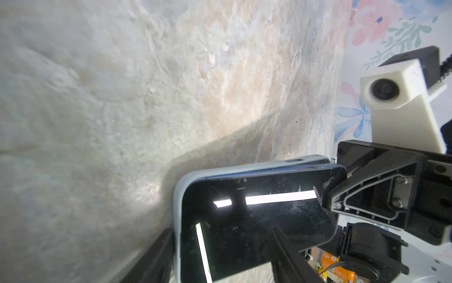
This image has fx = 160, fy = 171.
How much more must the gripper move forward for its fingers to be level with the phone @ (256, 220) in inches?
0.6 inches

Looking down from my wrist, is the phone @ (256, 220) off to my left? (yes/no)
no

